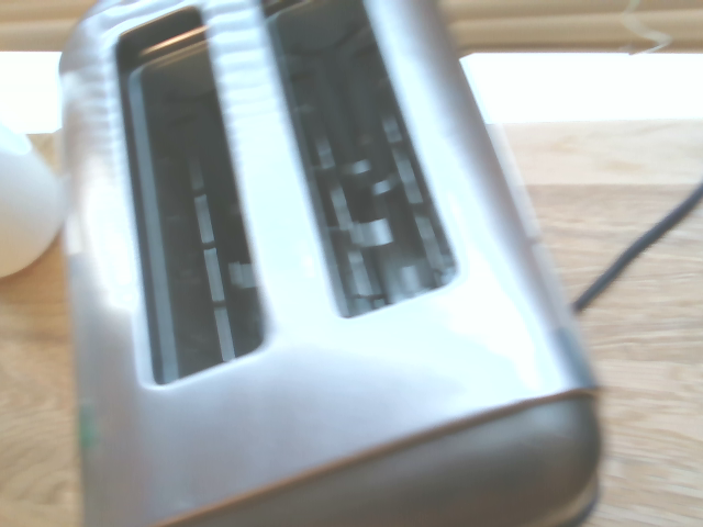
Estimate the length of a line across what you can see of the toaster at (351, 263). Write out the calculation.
Actual size ≈ 14.9 cm
Edge pixels: (69, 263), (544, 263)
Size in pixels = 544 - 69 = 475 px
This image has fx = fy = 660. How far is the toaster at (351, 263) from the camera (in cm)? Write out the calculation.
Distance = focal length * actual size / size in pixels = 660 * 14.9 / 475 = 20.7 cm
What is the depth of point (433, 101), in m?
0.209
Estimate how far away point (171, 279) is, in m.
0.238
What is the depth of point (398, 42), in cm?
22.0
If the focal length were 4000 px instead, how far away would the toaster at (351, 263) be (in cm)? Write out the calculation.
Distance = focal length * actual size / size in pixels = 4000 * 14.9 / 475 = 125.5 cm
